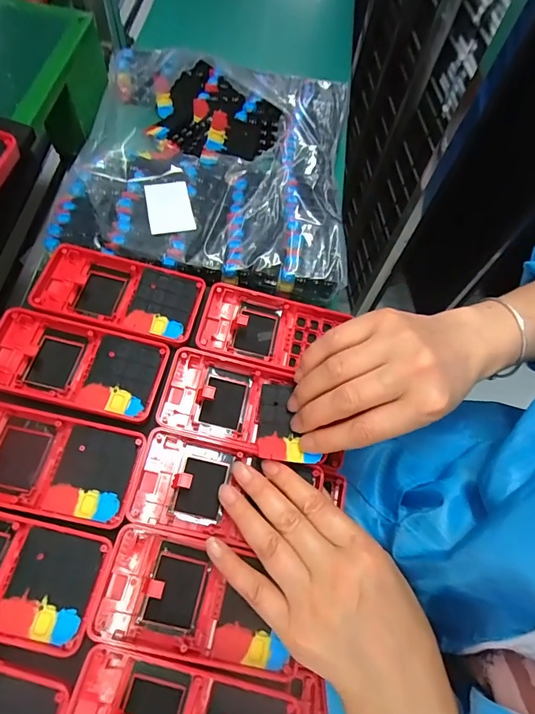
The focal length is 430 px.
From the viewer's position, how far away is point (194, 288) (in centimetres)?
34.8

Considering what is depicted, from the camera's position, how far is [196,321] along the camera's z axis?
0.339 metres

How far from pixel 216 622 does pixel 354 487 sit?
0.185 m

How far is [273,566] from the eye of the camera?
0.253 meters

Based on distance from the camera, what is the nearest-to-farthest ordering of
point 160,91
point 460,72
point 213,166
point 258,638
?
point 258,638
point 213,166
point 160,91
point 460,72

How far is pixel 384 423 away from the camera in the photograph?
256 mm

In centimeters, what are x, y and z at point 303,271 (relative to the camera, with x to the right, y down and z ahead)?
(3.4, -8.0, 40.2)

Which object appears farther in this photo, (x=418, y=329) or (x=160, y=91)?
(x=160, y=91)

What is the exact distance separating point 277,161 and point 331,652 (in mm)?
441

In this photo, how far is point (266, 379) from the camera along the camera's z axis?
0.326 metres

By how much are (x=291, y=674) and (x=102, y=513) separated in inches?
5.80

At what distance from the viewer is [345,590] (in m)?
0.237

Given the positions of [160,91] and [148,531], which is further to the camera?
[160,91]

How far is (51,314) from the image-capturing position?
32.1cm

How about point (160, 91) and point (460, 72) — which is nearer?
point (160, 91)

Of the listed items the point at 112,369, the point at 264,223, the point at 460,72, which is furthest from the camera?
the point at 460,72

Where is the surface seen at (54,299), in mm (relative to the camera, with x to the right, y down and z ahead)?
(-165, -45, 333)

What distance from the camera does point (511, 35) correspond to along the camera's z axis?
0.508 metres

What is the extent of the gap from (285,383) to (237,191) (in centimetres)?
22.7

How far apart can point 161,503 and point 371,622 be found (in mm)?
142

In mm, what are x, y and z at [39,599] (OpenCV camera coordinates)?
(-132, 140, 248)

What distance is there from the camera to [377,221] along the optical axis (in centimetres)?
90.0

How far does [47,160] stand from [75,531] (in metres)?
0.417
